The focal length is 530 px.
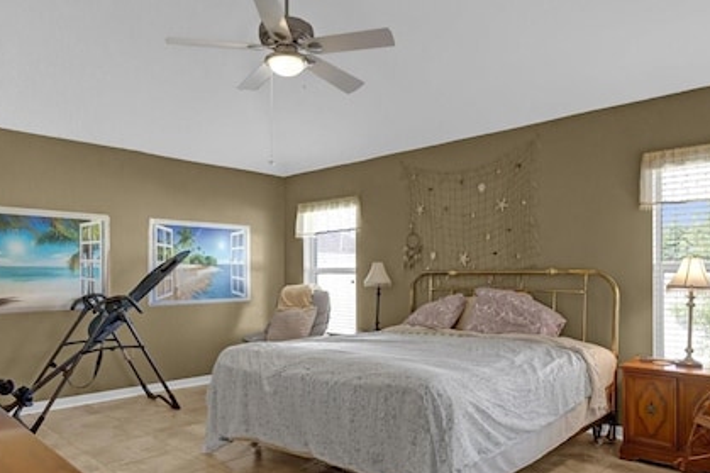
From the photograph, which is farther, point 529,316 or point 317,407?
point 529,316

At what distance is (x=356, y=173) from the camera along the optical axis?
20.0 feet

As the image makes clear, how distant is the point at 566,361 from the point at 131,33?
142 inches

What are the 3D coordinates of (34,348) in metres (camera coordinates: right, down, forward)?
(-2.92, 1.04, 4.97)

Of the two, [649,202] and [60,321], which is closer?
[649,202]

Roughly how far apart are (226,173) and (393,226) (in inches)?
84.4

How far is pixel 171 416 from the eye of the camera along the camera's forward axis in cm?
469

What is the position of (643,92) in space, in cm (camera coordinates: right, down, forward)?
(211, -104, 389)

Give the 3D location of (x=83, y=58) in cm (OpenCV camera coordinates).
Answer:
(-193, -126, 404)

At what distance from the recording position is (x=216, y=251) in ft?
20.5

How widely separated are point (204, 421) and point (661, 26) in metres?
4.39

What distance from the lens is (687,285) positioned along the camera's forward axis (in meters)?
3.27

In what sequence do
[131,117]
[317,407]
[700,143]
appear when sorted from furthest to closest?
[131,117] > [700,143] > [317,407]

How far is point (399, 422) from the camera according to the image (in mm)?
2545

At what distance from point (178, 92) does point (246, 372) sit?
252 cm

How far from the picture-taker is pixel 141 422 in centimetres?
446

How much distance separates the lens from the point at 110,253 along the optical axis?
5.46 meters

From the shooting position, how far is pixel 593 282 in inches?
163

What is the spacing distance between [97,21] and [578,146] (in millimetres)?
3592

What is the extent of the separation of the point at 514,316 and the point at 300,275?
3153mm

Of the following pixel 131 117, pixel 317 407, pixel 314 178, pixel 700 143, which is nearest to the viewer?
pixel 317 407

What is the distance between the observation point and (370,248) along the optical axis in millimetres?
5900

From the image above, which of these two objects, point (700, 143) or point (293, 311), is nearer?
point (700, 143)
